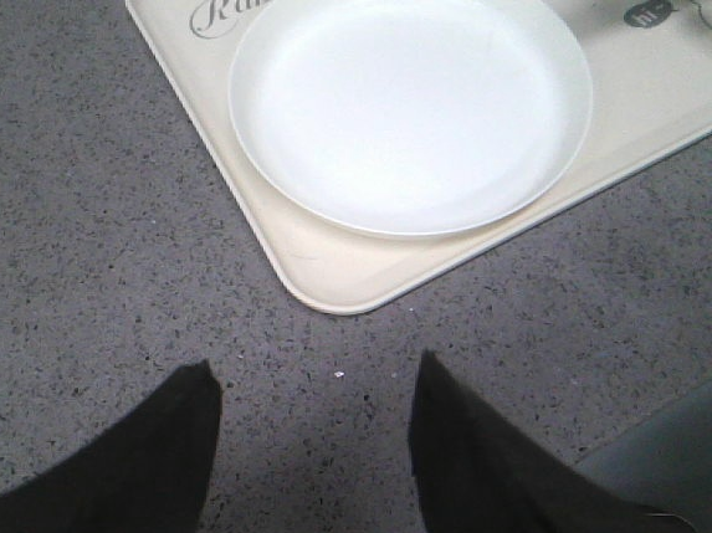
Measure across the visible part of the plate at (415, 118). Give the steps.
True size ~ 17.9 cm
Edge pixels: (231, 118), (589, 118)
Size in the image = 589 - 231 = 358 px
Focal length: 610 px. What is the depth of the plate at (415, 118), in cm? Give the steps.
Depth = focal length * true size / size in the image = 610 * 17.9 / 358 = 30.5 cm
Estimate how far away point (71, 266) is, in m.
0.30
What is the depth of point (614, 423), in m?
0.25
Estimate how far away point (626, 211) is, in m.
0.30
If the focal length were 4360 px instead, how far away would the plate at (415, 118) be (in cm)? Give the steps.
Depth = focal length * true size / size in the image = 4360 * 17.9 / 358 = 218.0 cm
